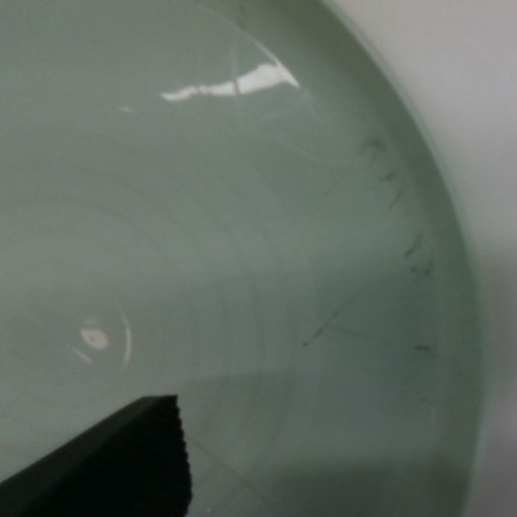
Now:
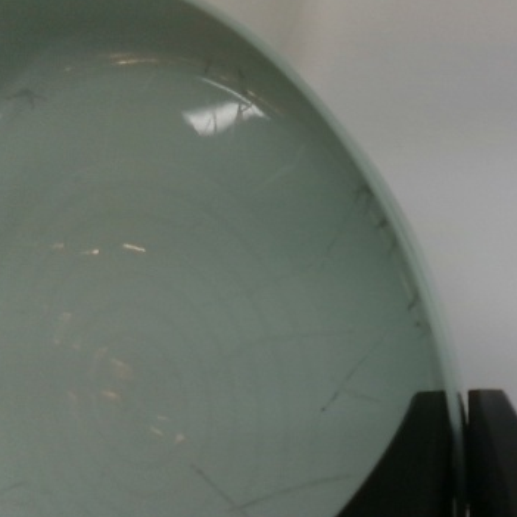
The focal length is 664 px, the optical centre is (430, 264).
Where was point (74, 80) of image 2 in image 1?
out of view
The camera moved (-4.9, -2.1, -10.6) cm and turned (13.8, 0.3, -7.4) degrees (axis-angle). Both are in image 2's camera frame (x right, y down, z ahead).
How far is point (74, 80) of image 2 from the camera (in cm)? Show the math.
In image 1: out of view, so can't triangulate
Depth ≈ 16.0 cm
